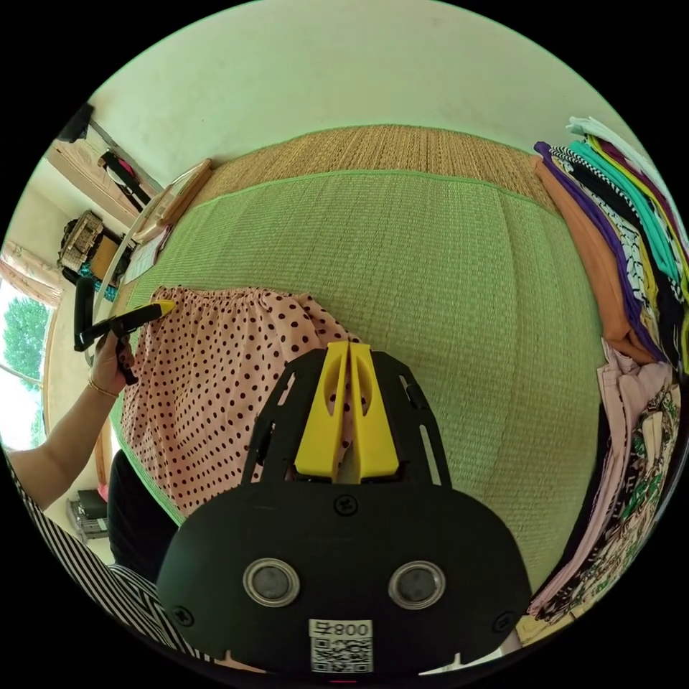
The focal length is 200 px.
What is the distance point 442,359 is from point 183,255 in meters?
0.62

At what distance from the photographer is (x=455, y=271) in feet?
0.73

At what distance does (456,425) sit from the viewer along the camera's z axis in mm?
183

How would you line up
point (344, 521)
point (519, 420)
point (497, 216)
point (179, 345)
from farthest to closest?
point (179, 345), point (497, 216), point (519, 420), point (344, 521)

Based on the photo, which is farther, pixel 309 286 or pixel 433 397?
pixel 309 286

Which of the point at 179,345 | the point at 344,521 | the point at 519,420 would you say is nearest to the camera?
the point at 344,521

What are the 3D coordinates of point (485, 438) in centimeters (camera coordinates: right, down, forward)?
(14.5, 9.3, 16.9)

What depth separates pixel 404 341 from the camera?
0.22 m

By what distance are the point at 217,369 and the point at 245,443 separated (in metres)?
0.11

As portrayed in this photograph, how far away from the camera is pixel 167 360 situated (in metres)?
0.28

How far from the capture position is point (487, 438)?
6.64 inches

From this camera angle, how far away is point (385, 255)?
250mm

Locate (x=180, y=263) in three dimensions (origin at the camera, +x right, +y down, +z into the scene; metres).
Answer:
(-0.429, -0.222, 0.384)

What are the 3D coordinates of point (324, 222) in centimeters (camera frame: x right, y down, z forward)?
(-3.6, -20.7, 29.0)

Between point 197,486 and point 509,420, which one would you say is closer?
point 509,420

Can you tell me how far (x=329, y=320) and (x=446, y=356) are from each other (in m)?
0.13

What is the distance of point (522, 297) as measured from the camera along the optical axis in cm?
19.0

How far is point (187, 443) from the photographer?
0.23m

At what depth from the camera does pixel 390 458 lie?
0.06 meters

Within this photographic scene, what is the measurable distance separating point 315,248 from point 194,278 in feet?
0.96

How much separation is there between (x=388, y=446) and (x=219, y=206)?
25.60 inches

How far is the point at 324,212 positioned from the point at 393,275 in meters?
0.18
